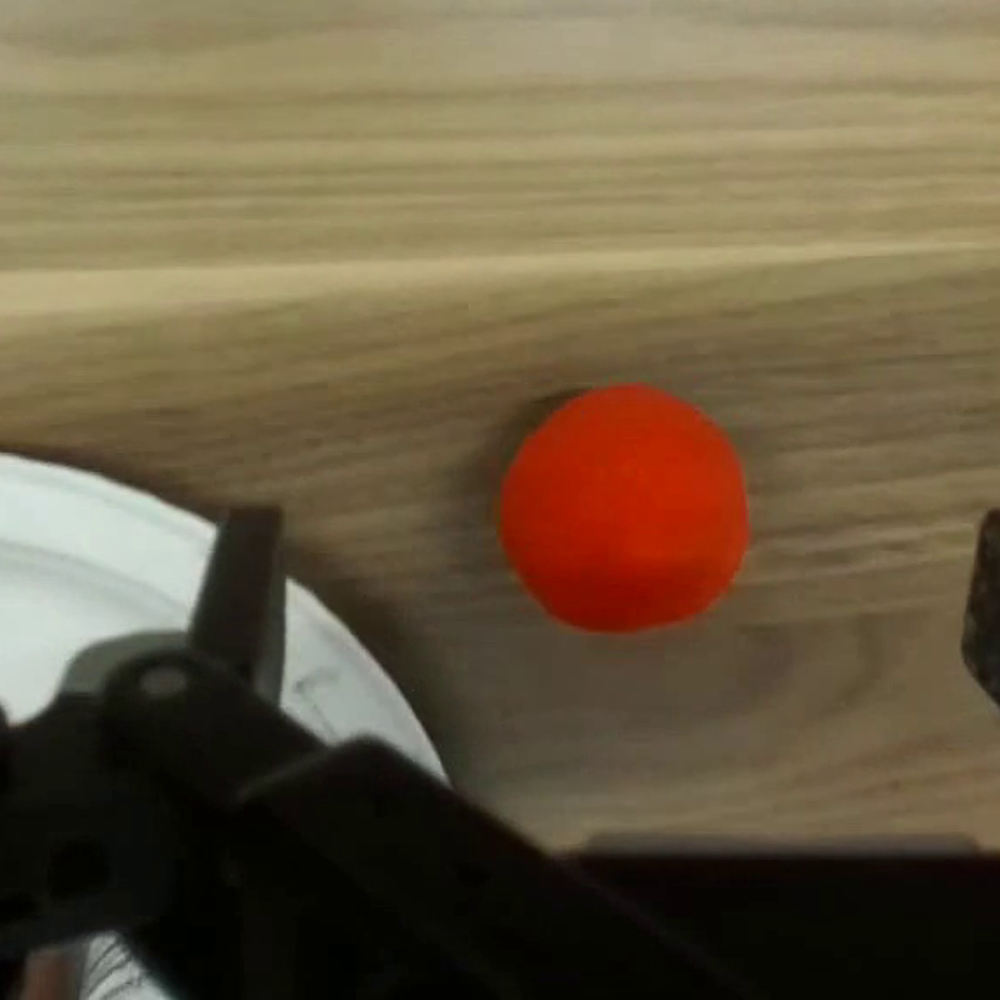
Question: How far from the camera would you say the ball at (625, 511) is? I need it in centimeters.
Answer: 21.4

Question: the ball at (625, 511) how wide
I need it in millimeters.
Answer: 44

